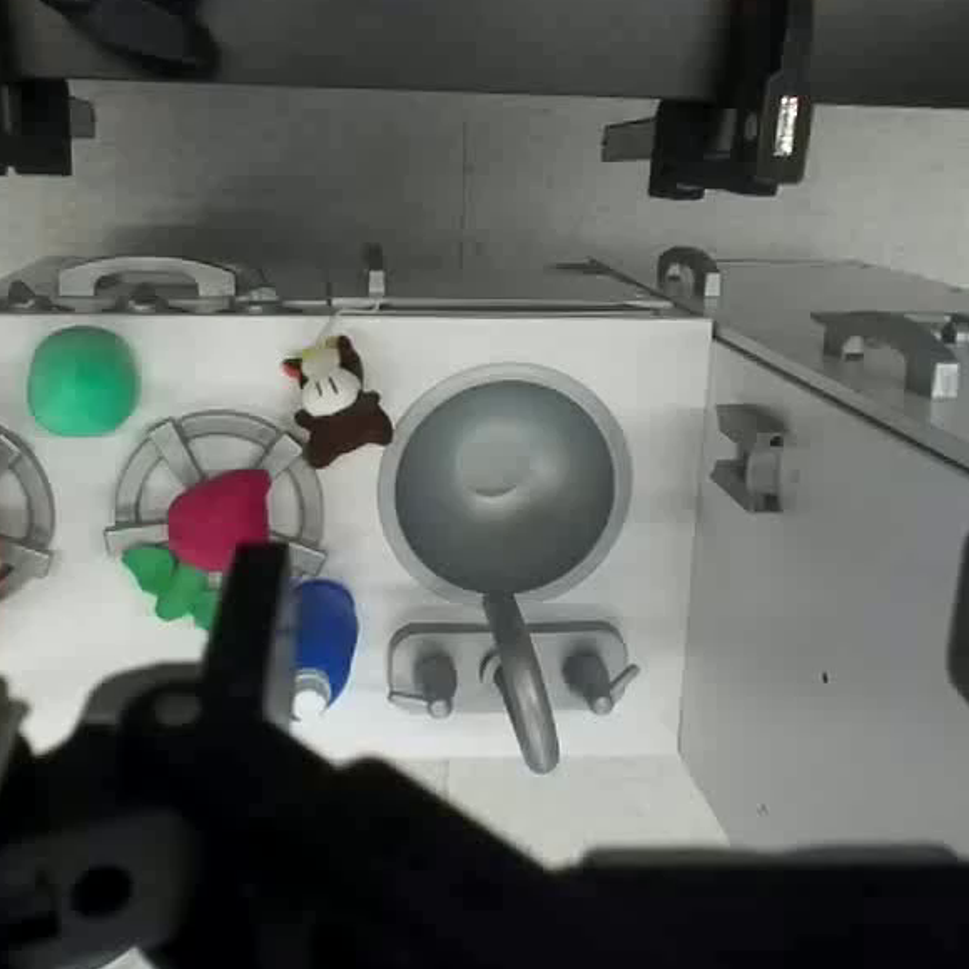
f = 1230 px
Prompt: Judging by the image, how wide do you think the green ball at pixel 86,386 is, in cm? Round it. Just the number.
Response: 6

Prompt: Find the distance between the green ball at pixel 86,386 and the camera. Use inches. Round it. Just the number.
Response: 28

